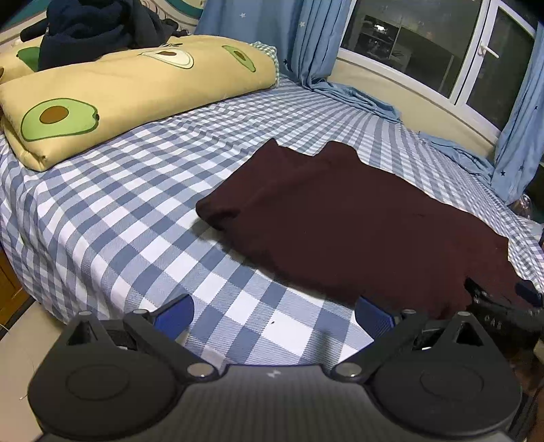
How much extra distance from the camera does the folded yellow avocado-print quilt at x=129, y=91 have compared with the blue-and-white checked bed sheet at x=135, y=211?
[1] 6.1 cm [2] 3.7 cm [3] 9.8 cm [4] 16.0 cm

3

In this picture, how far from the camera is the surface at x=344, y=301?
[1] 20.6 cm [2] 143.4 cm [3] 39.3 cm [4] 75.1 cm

1

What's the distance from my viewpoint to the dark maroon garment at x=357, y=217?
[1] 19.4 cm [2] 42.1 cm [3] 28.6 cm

3

